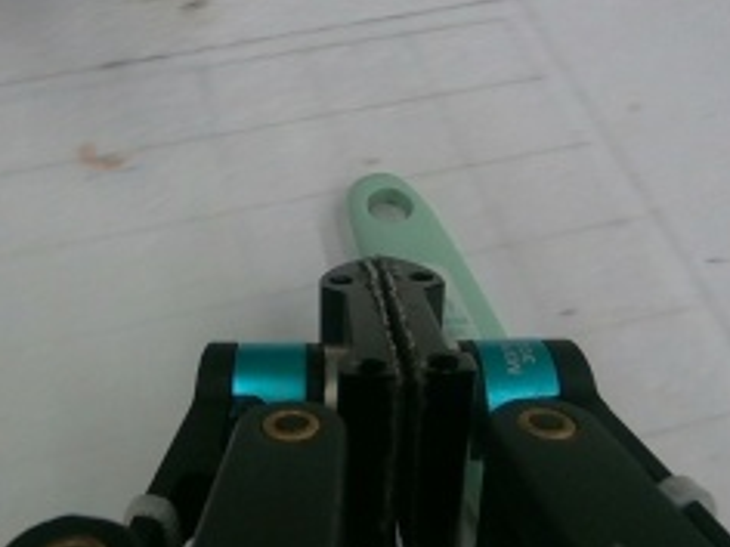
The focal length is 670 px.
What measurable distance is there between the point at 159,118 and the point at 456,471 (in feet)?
0.322

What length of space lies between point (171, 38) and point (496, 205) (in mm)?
82

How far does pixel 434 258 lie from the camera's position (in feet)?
0.400

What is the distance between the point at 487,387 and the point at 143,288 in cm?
6.7

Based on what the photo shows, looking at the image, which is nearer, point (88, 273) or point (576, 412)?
point (576, 412)

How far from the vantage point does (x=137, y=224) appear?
125mm

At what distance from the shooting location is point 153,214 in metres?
0.126

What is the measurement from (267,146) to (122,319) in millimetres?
47

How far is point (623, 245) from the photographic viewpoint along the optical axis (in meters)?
0.131

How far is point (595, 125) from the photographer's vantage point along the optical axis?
0.147 meters

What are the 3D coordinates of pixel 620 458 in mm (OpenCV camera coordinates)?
(23, 17, 63)

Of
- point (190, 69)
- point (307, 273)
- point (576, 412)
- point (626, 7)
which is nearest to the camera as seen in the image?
point (576, 412)

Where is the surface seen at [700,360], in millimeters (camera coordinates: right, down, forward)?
(57, 15, 120)

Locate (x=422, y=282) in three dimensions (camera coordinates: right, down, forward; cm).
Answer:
(0.8, 0.1, 9.6)

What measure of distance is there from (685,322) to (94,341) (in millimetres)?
103

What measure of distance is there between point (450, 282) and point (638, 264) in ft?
0.119

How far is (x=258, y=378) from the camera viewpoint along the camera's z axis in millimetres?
80

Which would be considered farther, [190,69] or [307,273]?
[190,69]

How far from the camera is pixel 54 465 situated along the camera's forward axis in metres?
0.100

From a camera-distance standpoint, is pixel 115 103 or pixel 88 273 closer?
pixel 88 273

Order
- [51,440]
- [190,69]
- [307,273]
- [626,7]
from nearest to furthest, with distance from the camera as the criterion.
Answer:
[51,440] → [307,273] → [190,69] → [626,7]

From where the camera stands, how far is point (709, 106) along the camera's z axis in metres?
0.152

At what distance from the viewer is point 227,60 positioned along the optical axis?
14.9 cm
